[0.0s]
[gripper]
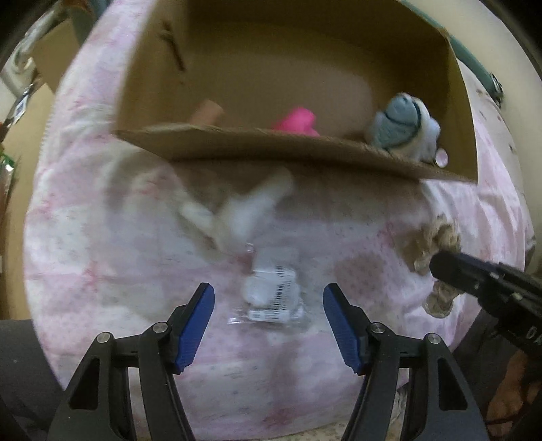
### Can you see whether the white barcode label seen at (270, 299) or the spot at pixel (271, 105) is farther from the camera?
The spot at pixel (271, 105).

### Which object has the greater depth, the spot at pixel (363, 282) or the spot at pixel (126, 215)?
The spot at pixel (363, 282).

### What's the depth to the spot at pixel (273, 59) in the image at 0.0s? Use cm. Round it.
16 cm.

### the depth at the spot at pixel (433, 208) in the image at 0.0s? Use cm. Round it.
18 cm.

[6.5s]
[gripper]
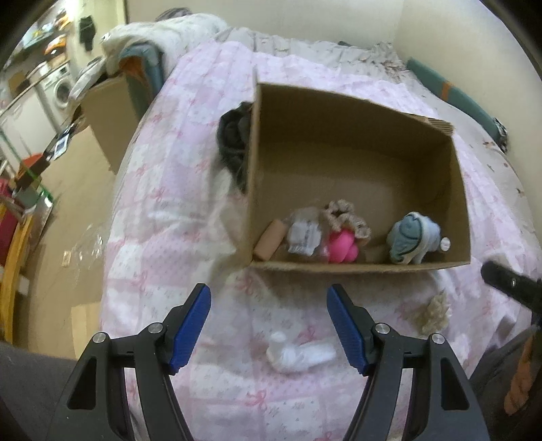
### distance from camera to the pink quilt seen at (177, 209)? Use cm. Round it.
26 cm.

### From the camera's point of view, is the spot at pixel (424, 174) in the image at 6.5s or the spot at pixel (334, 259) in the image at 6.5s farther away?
The spot at pixel (424, 174) in the image at 6.5s.

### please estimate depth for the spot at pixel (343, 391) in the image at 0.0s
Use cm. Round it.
12 cm.

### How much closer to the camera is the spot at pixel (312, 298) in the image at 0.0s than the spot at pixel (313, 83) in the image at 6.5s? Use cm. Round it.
34 cm.

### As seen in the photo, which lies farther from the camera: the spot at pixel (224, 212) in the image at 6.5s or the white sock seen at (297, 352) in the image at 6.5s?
The spot at pixel (224, 212) in the image at 6.5s.

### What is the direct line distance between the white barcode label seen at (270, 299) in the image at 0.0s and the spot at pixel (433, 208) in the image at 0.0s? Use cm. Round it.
20 cm.

